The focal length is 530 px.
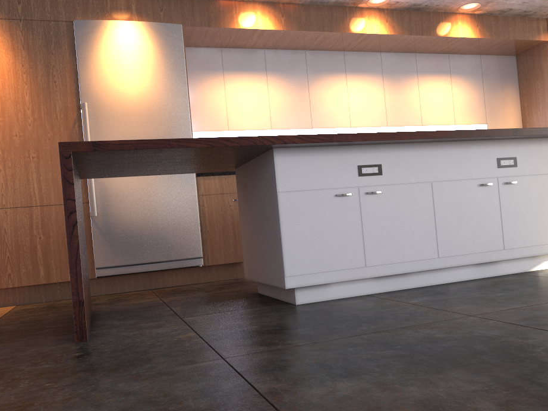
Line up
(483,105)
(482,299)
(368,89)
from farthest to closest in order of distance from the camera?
(483,105) → (368,89) → (482,299)

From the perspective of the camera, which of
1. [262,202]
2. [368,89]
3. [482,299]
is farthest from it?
[368,89]

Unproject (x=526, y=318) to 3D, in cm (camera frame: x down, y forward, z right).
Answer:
(46, 210, 102)

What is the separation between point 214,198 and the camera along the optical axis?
16.5 ft

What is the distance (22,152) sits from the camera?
454cm

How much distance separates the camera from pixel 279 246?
3027mm

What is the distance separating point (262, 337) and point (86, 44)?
11.7 ft

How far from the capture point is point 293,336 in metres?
2.18

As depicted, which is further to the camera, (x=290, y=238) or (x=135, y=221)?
(x=135, y=221)

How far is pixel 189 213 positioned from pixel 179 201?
0.15m

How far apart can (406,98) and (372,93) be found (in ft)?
1.52

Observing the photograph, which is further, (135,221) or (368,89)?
(368,89)

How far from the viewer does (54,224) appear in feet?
15.0

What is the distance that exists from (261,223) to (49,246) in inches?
88.1

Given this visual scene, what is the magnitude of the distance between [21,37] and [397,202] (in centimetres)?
353

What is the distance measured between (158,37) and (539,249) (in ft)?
12.1

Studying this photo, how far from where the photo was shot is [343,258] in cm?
309

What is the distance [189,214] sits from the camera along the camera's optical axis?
4899mm

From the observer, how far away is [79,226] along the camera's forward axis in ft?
9.10

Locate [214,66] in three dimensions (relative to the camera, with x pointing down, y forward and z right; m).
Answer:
(-1.49, 5.69, -0.63)

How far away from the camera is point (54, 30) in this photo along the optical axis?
4.69m

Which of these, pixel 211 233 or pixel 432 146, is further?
pixel 211 233

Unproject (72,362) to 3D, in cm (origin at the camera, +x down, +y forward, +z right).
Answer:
(62, 209, -80)
